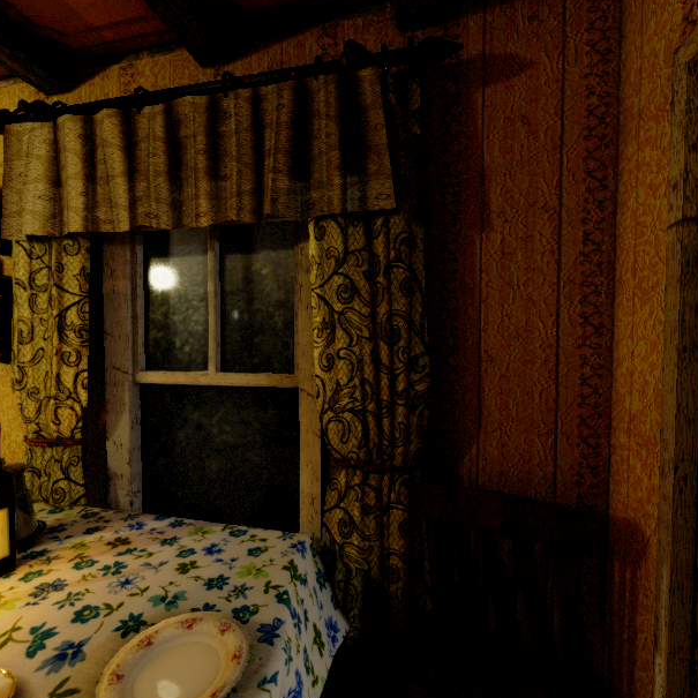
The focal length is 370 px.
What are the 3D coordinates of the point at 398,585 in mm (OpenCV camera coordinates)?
(177, 845, 1300)

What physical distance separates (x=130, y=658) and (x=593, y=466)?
4.83ft

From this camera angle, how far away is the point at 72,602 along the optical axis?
103 centimetres

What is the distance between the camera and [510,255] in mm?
1360

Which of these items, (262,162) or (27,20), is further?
(27,20)

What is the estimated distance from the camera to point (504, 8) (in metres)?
1.35

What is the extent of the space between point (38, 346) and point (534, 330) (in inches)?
82.9

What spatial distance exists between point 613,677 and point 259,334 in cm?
183

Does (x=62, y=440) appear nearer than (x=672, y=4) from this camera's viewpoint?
No

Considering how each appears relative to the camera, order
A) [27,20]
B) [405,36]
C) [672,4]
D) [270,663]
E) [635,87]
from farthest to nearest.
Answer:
[27,20], [405,36], [635,87], [672,4], [270,663]

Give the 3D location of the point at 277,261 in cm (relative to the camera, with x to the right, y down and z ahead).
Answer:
(-32, -38, 164)

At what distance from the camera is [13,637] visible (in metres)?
0.91

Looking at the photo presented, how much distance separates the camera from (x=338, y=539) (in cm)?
136

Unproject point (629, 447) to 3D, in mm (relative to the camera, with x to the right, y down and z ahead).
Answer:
(897, 315, 1167)

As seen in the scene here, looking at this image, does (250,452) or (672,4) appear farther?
(250,452)

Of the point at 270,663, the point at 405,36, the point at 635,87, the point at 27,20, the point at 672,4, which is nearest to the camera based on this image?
the point at 270,663

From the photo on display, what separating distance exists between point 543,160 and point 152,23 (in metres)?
1.67

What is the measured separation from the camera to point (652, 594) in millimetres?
1027

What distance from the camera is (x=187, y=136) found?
1418 millimetres

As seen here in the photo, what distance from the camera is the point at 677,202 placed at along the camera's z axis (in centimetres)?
87

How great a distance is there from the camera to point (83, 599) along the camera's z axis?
1.05m

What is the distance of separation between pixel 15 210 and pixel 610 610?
111 inches

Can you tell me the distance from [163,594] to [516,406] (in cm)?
130
